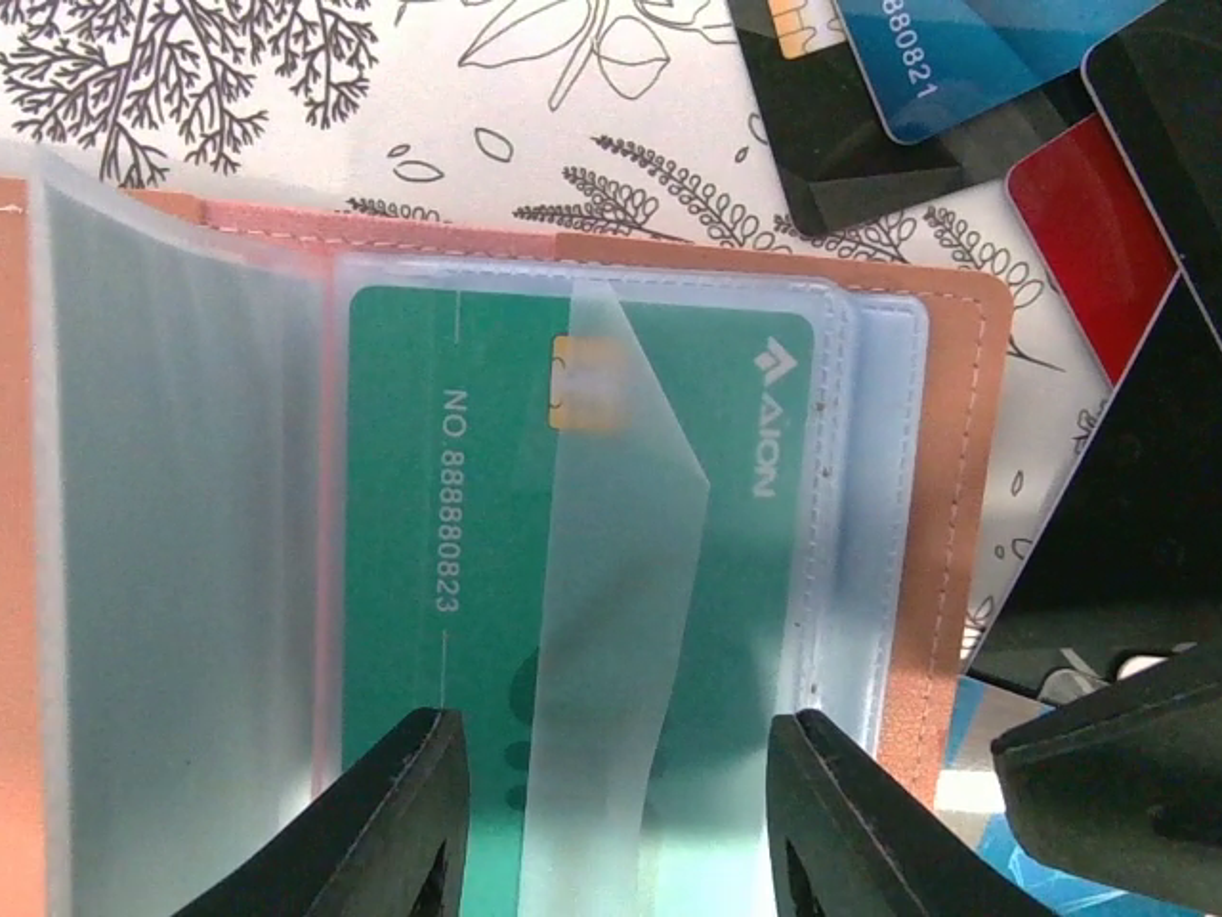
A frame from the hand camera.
Suppose someone mistakenly exchanged the positions of the red card @ [1075, 195] and the teal card @ [463, 354]. Would the teal card @ [463, 354] end up on the left or right of the red card @ [1075, 195] from this camera's view?
a: left
b: right
Answer: b: right
Someone faces the lens and wants the red card @ [1075, 195]. Starting from the teal card @ [463, 354], which way should they reach, their left or right?
a: right
b: left
Answer: b: left
In a right-to-left scan of the image, is the blue VIP card @ [953, 56] met after or before the midpoint?
a: after
b: before
Answer: b: before
After rotating the image 180 degrees, would the blue VIP card @ [953, 56] be shown lower than the red card @ [1075, 195]?
a: yes
b: no
Answer: a: yes
